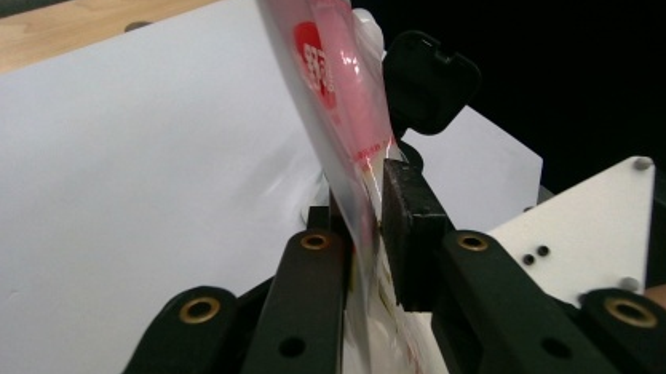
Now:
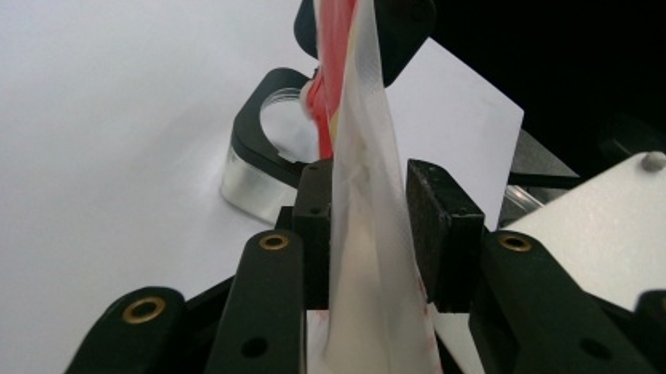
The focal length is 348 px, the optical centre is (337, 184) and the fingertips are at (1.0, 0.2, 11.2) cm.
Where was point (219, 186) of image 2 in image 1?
[299, 214]
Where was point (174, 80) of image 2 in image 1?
[259, 131]
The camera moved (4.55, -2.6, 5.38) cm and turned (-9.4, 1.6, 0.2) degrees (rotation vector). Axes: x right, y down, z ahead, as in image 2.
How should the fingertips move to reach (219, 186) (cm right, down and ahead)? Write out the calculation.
In image 1: (299, 214)
Lens distortion: small
Corrected for the turn = (299, 214) rotated by (9.4, -1.6, -0.2) degrees = (289, 157)
Parallax in x = 289 − 219 = 70 px
Pixels from centre = 289 − 337 = -48 px
Depth = (focal length × move right − pixels from centre × move ahead) / parallax = (348 × 4.55 − (-48) × 5.38) / 70 = (1583.4 − (-258.24)) / 70 = 1841.64 / 70 = 26.3 cm
Right of the camera = (x − centre x) × depth / focal length = (219 − 337) × 26.3 / 348 = -8.9 cm
Down from the camera = (y − centre y) × depth / focal length = (186 − 184) × 26.3 / 348 = 0.2 cm
From the fingertips = (right, down, depth) − fingertips = (-8.9, 0.2, 26.3) − (1.0, 0.2, 11.2) = (-9.9, 0.0, 15.1) cm
Between the fingers? no
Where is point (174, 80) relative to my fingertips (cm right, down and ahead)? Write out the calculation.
In image 1: (259, 131)
Lens distortion: small
Corrected for the turn = (259, 131) rotated by (9.4, -1.6, -0.2) degrees = (245, 70)
Parallax in x = 245 − 174 = 71 px
Pixels from centre = 245 − 337 = -92 px
Depth = (focal length × move right − pixels from centre × move ahead) / parallax = (348 × 4.55 − (-92) × 5.38) / 71 = (1583.4 − (-494.96)) / 71 = 2078.36 / 71 = 29.3 cm
Right of the camera = (x − centre x) × depth / focal length = (174 − 337) × 29.3 / 348 = -13.7 cm
Down from the camera = (y − centre y) × depth / focal length = (80 − 184) × 29.3 / 348 = -8.8 cm
From the fingertips = (right, down, depth) − fingertips = (-13.7, -8.8, 29.3) − (1.0, 0.2, 11.2) = (-14.7, -9.0, 18.1) cm
Between the fingers? no
